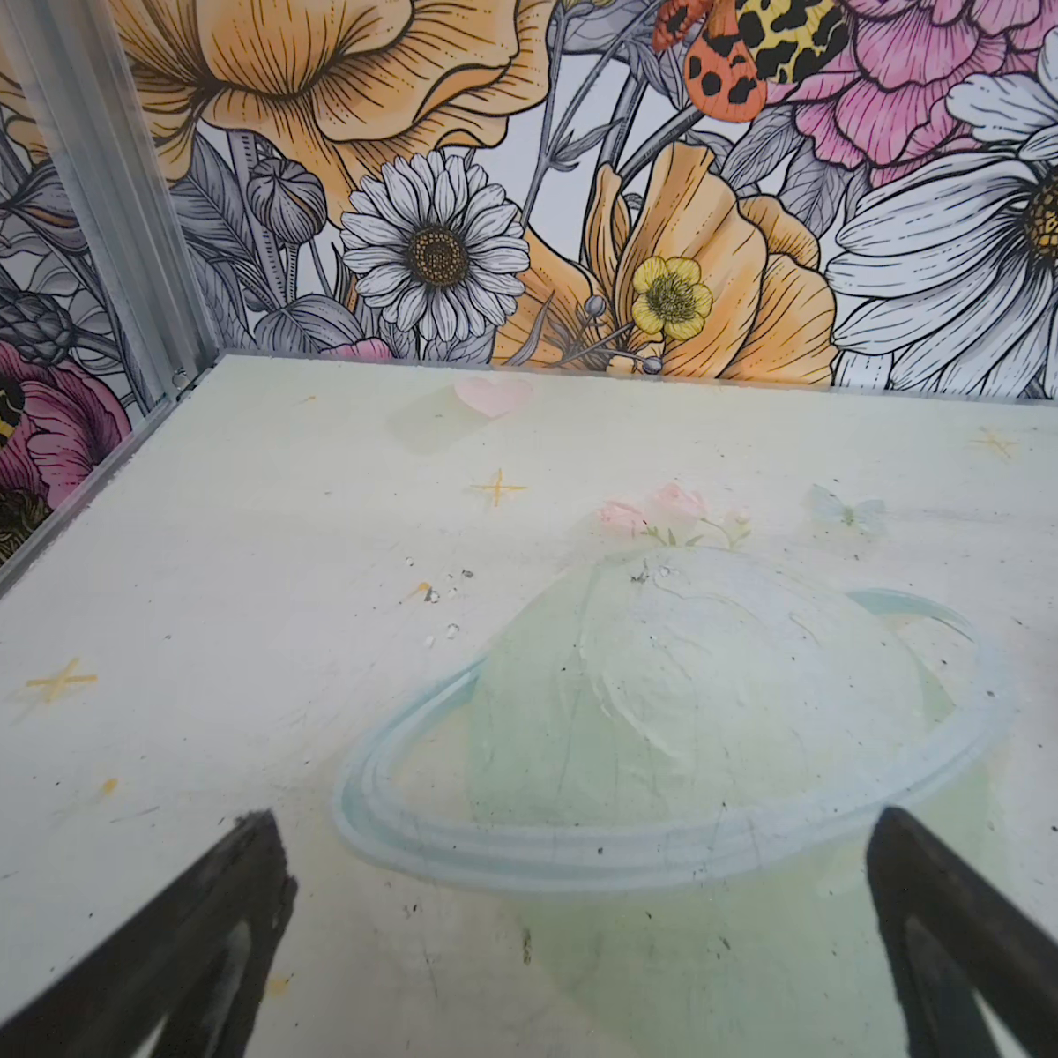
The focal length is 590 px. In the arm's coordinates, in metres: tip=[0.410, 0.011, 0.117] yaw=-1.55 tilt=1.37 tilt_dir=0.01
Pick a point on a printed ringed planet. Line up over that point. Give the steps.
Printed ringed planet: pixel (669, 715)
Spot straight below the gripper: (552, 1043)
Gap right in the picture: about 0.044 m
Gap up in the picture: about 0.093 m
Picture right, in the arm's axes = (cos(yaw), sin(yaw)) = (cos(-1.55), sin(-1.55)) = (0.021, -1.000)
Picture up, in the arm's axes = (-sin(yaw), cos(yaw)) = (1.000, 0.021)
Move = gap right * picture right + gap up * picture up = 0.044 * (0.021, -1.000) + 0.093 * (1.000, 0.021) = (0.094, -0.042) m
Target = tip + move = (0.410, 0.011) + (0.094, -0.042) = (0.504, -0.031) m
Distance to move = sqrt(0.094^2 + (-0.042)^2) = 0.103 m
Lined up to begin with (within 0.02 m)? 0.103 >= 0.02, so no
